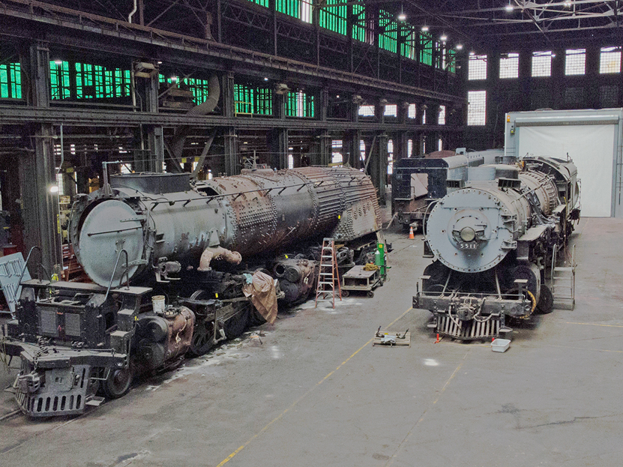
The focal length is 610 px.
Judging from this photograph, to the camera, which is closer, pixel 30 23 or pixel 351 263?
pixel 30 23

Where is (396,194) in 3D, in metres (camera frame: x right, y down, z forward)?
(3.43, -1.58, 24.74)

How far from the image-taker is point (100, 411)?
798 centimetres

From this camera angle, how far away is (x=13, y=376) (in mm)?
9283

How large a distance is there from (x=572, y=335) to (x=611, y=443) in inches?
177

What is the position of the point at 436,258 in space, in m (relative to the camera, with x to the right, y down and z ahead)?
(2.42, 0.49, 11.86)

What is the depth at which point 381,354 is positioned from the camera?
10.2 m

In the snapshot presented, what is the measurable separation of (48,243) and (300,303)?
20.4 ft

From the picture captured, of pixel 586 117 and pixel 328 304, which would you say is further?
pixel 586 117

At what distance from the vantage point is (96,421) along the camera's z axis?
763cm

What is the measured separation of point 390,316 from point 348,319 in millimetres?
889

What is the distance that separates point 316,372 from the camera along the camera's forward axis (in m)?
9.31

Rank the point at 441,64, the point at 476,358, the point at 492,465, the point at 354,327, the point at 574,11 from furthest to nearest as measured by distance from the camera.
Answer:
the point at 441,64, the point at 574,11, the point at 354,327, the point at 476,358, the point at 492,465

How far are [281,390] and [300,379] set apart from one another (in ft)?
1.59

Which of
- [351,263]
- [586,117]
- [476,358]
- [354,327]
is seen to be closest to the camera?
[476,358]

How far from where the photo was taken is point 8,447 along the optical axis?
6.95m

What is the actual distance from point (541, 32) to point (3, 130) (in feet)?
128

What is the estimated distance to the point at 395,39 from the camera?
40.5 meters

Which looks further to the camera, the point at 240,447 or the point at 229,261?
the point at 229,261

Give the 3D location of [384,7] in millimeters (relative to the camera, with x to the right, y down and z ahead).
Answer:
(4116, -12795, 34604)

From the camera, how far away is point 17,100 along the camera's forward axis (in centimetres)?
1408

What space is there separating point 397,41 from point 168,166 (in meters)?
23.8

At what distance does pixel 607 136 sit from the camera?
2643 cm
